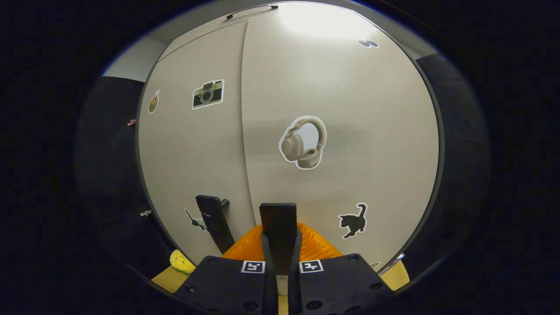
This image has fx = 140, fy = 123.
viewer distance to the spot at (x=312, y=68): 11.1 cm.
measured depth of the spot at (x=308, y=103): 11.8 cm.
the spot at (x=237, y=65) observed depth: 12.7 cm.
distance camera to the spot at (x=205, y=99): 14.1 cm.
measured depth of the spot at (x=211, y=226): 13.3 cm.
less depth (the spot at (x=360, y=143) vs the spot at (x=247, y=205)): The spot at (x=360, y=143).
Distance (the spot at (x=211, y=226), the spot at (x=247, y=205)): 5.6 cm.
